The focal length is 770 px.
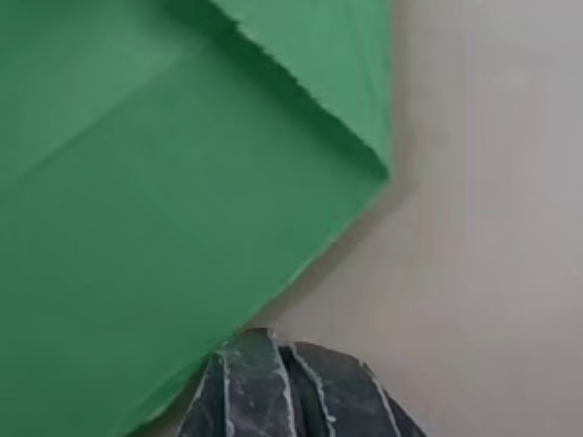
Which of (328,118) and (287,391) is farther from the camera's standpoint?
(328,118)

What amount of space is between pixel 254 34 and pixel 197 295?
0.132 ft

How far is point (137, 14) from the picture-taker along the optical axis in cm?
12.5

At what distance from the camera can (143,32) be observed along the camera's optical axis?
4.84 inches

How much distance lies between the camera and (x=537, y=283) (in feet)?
0.374

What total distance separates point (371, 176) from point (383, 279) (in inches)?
0.64

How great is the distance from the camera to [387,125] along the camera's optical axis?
0.373 feet

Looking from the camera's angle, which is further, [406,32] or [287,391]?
[406,32]

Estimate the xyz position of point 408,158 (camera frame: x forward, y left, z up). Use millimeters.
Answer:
(123, -18, 9)

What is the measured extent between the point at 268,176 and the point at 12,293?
4.1 centimetres

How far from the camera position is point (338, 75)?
0.377 ft

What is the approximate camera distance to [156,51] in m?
0.121

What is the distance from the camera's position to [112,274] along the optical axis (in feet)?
0.353

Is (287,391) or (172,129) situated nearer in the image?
(287,391)

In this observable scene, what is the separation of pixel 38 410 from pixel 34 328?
0.038ft

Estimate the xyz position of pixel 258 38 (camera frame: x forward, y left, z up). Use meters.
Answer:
(0.116, 0.005, 0.027)

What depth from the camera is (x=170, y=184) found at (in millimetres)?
112

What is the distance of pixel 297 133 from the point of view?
4.47 inches

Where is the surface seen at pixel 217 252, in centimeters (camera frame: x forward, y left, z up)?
(10.8, 1.1, -0.5)

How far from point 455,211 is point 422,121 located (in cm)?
1.6
